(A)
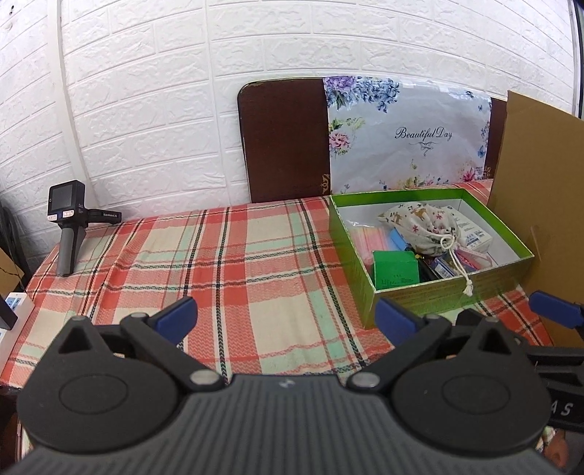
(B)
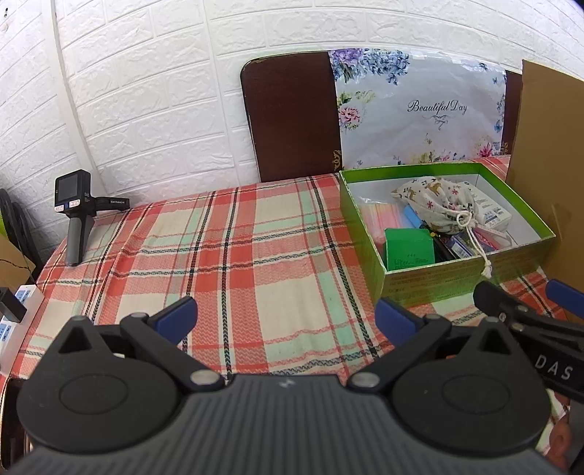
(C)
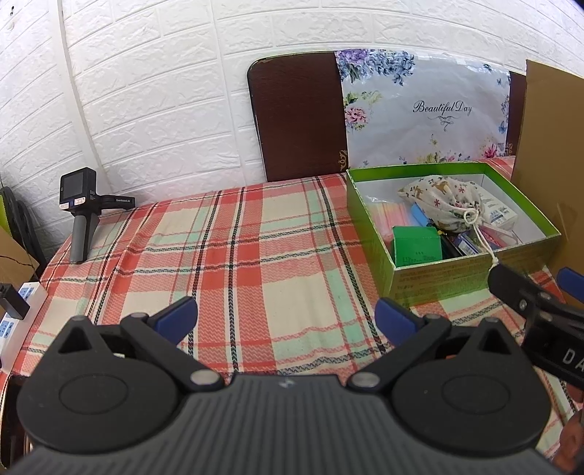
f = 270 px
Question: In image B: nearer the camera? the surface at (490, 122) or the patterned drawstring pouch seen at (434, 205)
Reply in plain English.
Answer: The patterned drawstring pouch seen at (434, 205) is closest.

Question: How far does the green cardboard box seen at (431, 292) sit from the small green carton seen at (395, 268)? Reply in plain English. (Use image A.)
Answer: Close to 5.5 cm.

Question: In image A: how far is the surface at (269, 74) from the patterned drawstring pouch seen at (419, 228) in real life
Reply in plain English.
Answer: Somewhere around 38.3 cm.

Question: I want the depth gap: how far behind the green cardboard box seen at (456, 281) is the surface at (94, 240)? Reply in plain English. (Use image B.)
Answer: Something like 20.3 cm.

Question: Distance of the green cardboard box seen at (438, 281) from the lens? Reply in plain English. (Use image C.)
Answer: I'd say 24.6 cm.

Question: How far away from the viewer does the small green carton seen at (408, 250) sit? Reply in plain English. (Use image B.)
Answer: Roughly 28.2 cm from the viewpoint.

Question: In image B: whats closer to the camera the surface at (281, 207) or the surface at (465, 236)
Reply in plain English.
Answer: The closer one is the surface at (465, 236).

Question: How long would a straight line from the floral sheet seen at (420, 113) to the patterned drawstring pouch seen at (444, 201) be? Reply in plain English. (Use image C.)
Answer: Best guess: 30.0 cm.

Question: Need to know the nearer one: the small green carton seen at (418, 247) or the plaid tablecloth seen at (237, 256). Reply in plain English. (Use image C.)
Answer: The small green carton is closer to the camera.

